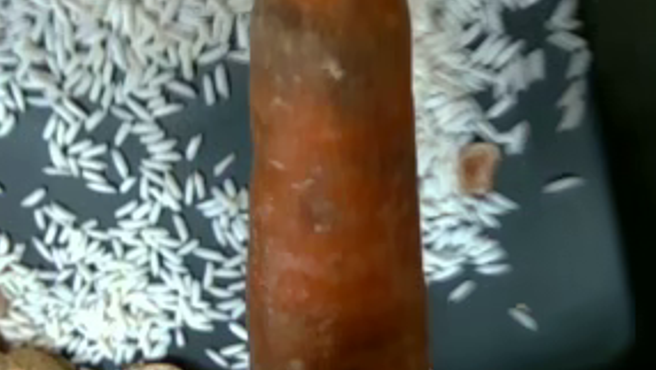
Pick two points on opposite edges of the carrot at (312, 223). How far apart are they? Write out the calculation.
Real size ~ 1.8 cm
Edge pixels: (251, 227), (418, 218)
Size in the image = sqrt((418 - 251)**2 + (227 - 218)**2) = 167 px
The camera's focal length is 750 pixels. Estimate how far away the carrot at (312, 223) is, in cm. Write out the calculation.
Depth = focal length * real size / size in the image = 750 * 1.8 / 167 = 8.1 cm
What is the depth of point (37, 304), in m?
0.176
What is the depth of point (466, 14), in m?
0.136
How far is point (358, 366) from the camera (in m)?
0.079
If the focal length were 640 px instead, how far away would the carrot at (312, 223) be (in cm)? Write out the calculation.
Depth = focal length * real size / size in the image = 640 * 1.8 / 167 = 6.9 cm
